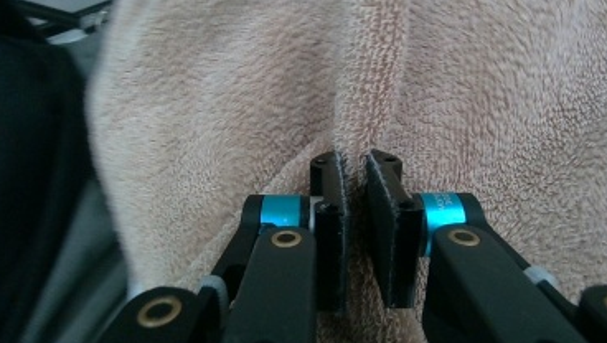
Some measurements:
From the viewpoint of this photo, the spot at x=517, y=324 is 50 millimetres away.
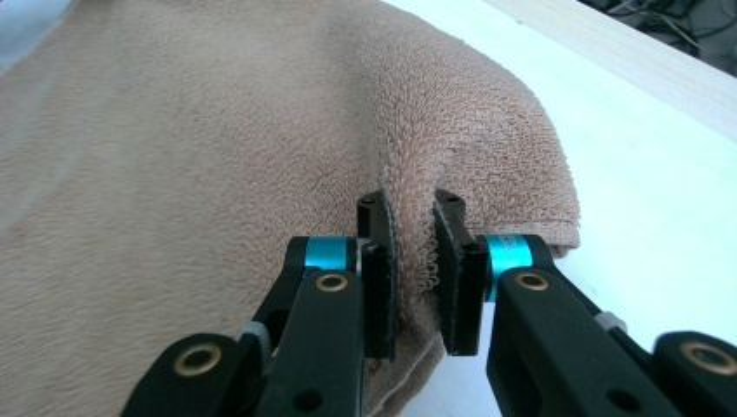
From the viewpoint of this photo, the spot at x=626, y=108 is 214 millimetres away.
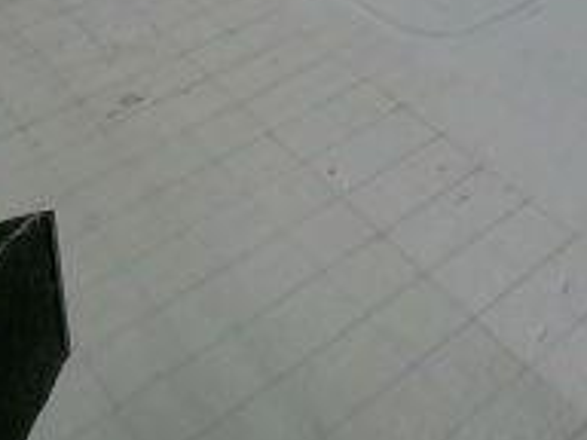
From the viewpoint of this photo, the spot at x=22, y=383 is 86 millimetres away.
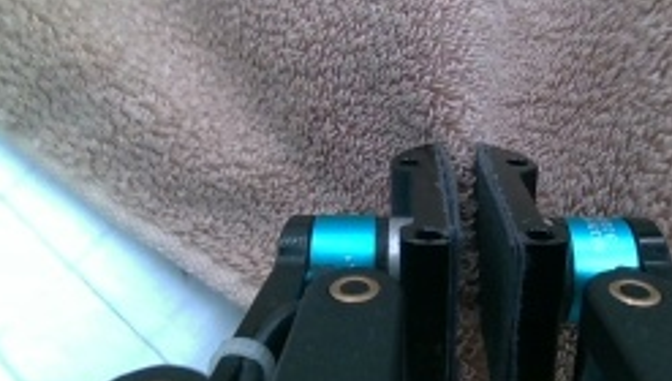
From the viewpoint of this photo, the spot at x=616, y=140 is 110 millimetres away.
